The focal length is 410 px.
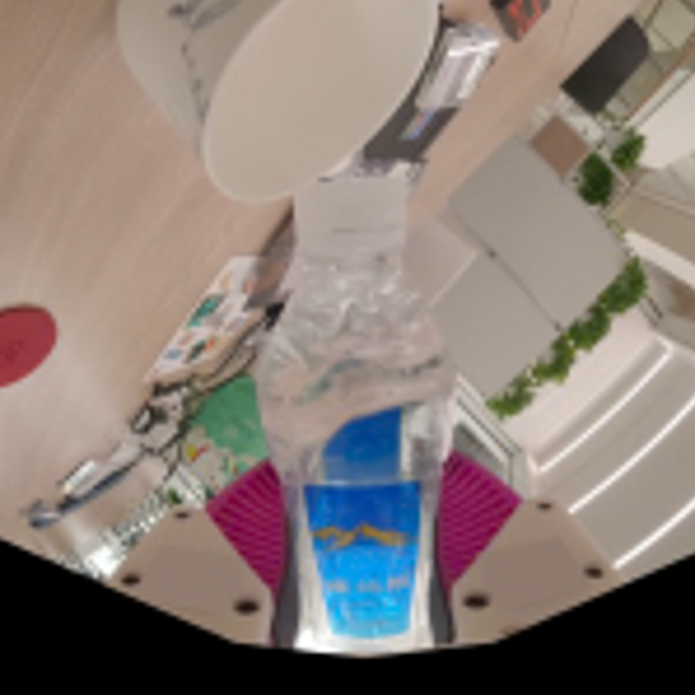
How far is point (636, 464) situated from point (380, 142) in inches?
308.91

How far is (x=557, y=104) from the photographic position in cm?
260.4

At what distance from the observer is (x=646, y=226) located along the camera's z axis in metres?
5.206

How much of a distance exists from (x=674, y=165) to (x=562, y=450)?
5582 mm

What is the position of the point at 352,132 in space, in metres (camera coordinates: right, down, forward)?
(0.001, -0.076, 0.132)

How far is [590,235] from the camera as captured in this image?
2538 millimetres

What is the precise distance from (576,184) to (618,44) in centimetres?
194.9

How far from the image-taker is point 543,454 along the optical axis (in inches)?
284.68

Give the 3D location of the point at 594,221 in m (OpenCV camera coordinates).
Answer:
(1.828, -0.872, 2.503)

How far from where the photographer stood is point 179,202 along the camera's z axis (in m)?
0.246

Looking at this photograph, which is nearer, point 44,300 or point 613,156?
point 44,300

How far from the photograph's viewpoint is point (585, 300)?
2655 millimetres

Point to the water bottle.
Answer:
(366, 468)

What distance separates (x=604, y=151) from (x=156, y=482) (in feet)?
11.445

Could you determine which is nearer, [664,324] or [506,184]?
[506,184]

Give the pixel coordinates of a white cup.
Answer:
(310,48)

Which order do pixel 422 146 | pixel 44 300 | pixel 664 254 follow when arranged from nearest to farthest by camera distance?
pixel 44 300 → pixel 422 146 → pixel 664 254

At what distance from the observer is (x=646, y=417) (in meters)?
6.086

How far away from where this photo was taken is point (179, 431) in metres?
0.734
